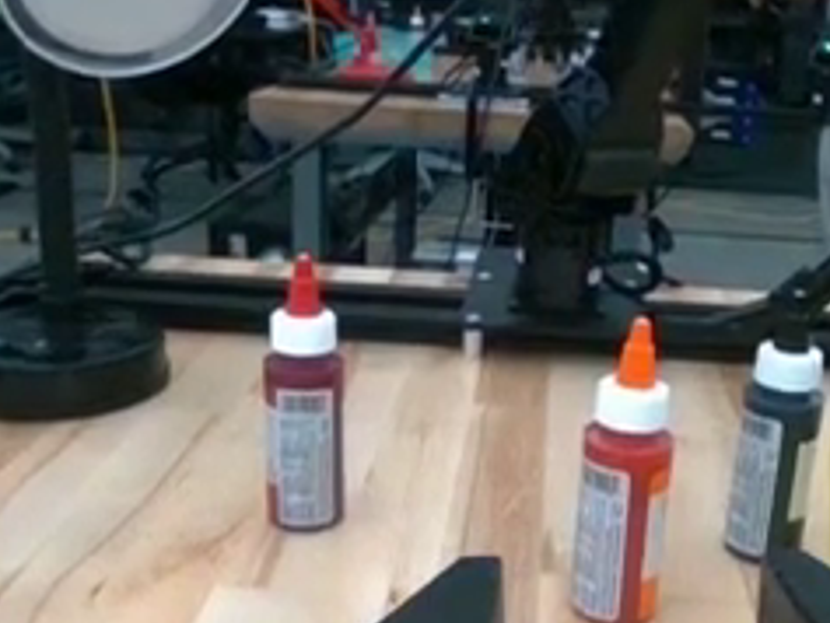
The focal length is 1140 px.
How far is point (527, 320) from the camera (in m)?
0.74
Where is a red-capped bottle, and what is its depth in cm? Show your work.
Position in the image: (306, 337)
Edge pixels: (304, 257), (304, 530)
Apparent span = 530 - 257 = 273 px
Physical span ~ 12.0 cm
Distance = focal length * physical span / apparent span = 1140 * 12.0 / 273 = 50.1 cm
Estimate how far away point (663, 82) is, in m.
0.67
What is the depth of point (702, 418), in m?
0.67
